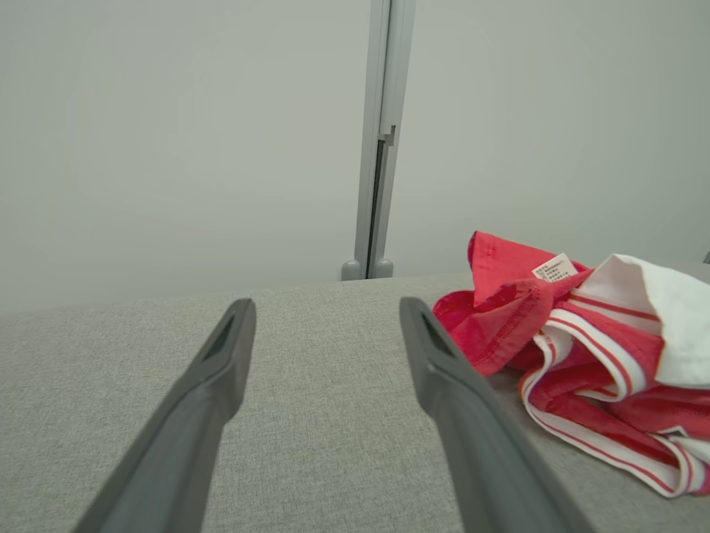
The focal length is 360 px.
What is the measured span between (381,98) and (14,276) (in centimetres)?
72.8

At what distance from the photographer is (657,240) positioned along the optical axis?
0.954 metres

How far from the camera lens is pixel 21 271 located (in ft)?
1.983

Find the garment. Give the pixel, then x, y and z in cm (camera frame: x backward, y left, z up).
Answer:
[617, 356], at (-20.0, -14.4, -4.9)

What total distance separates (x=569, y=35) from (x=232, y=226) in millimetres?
696

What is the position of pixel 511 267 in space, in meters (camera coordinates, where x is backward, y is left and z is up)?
(-0.324, -0.136, -0.001)

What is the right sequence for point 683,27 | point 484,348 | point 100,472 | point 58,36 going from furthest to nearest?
1. point 683,27
2. point 58,36
3. point 484,348
4. point 100,472

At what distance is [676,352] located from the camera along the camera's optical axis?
0.637 feet

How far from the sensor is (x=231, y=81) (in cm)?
57.0

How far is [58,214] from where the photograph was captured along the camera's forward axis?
1.910 ft

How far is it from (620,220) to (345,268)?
2.233ft

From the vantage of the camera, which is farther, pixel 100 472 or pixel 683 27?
pixel 683 27

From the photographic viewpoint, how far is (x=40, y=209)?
571 millimetres

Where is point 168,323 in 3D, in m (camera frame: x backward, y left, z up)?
(-0.333, 0.176, -0.054)

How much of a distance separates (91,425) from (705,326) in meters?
0.382

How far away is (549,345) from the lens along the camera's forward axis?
0.706 feet

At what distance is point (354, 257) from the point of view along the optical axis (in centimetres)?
77.1

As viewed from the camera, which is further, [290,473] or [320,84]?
[320,84]
